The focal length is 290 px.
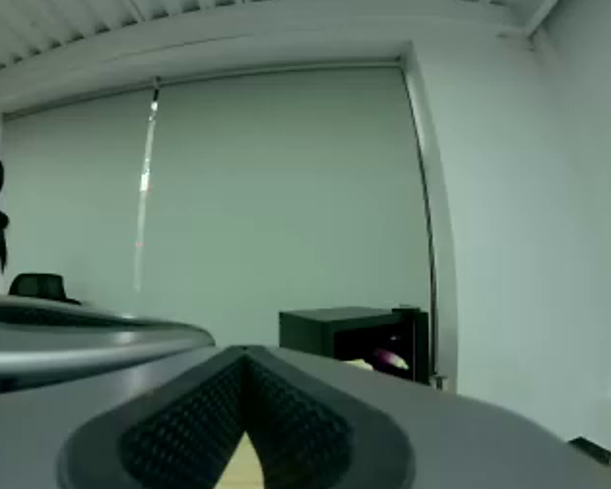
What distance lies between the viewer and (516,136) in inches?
59.95

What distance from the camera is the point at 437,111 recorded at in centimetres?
154.2

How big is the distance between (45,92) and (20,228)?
1.14 meters

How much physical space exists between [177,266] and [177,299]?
0.20 m

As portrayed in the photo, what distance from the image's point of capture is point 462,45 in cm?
159.8

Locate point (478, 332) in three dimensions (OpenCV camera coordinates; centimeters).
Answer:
(87.3, 45.2, 141.3)

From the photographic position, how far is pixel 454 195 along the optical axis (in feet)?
4.89

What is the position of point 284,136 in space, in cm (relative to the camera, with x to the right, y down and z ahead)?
(-11.9, -66.0, 171.7)

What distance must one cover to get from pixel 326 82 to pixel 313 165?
0.60 metres

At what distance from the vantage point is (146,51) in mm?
1482

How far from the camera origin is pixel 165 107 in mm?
1718

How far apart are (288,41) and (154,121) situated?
3.437 ft

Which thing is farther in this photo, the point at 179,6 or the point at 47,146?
the point at 47,146

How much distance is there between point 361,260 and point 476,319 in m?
0.67

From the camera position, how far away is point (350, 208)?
1.70 m

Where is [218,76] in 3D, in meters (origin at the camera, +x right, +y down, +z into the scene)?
(-0.575, -1.157, 1.748)

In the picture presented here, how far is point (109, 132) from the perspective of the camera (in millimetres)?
1688

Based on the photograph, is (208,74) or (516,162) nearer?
(516,162)

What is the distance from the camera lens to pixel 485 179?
1.50 metres

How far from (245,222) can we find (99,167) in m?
1.14
